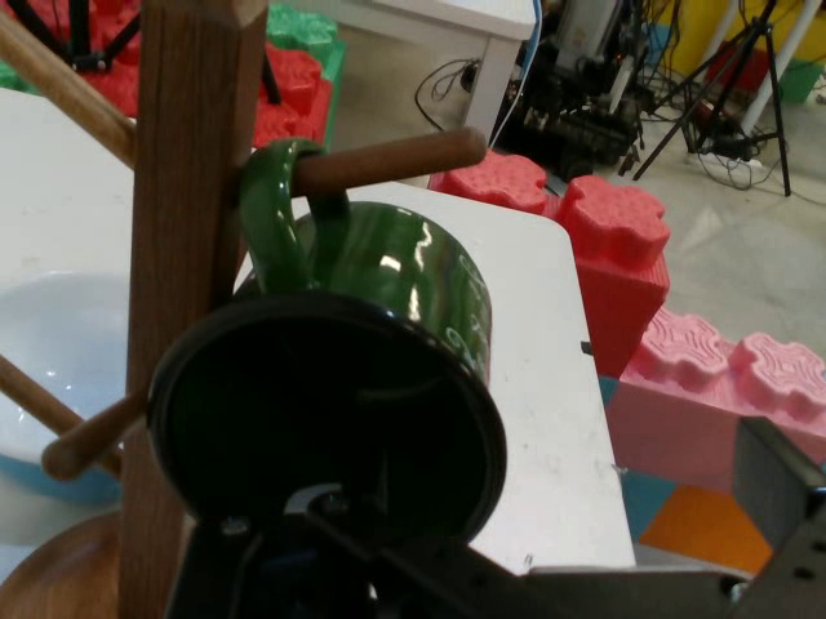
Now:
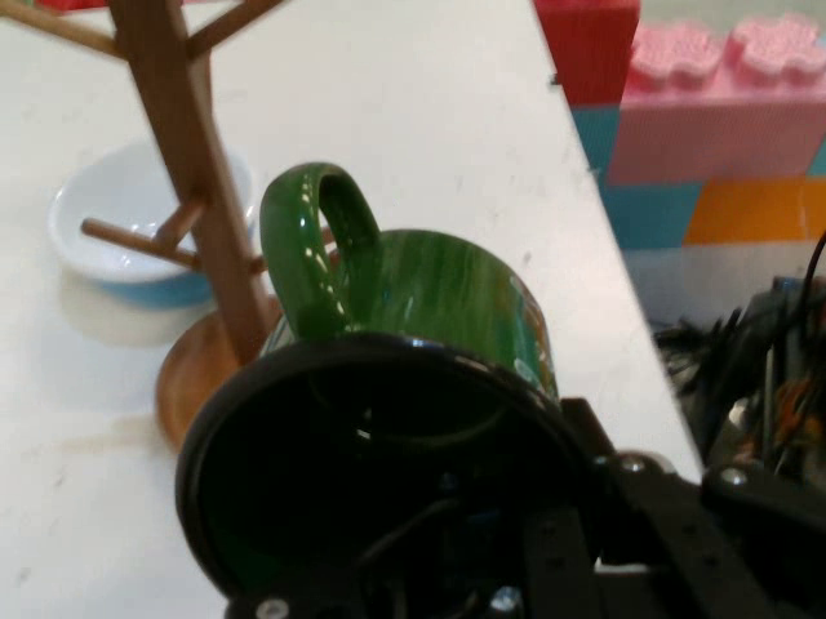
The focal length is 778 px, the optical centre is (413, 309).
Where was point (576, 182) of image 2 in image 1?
[598, 476]
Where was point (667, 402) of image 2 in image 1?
out of view
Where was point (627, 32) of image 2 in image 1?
[649, 311]
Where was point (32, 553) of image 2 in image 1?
out of view
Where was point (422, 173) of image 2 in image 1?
hidden
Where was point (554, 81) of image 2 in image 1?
[586, 350]
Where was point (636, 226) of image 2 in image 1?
hidden
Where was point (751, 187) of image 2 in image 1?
[724, 504]
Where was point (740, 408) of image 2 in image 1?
out of view
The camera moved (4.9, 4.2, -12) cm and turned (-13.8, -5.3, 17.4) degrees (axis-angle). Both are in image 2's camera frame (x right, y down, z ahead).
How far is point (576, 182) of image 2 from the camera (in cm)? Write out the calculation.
Match in image 1: (598, 476)
Lens distortion: small
Without the rotation = (598, 476) rotated by (13.8, 5.3, -17.4) degrees = (686, 216)
Shift in x = 686 − 576 = 110 px
Pixels from centre = 686 − 413 = 273 px
Depth = (focal length × move right − pixels from centre × move ahead) ÷ shift = (778 × 4.9 − 273 × (-12)) ÷ 110 = (3812.2 − (-3276)) ÷ 110 = 7088.2 ÷ 110 = 64.4 cm
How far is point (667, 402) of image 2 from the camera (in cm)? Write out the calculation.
Match in image 1: out of view, so can't triangulate
Depth by eye ≈ 51.1 cm
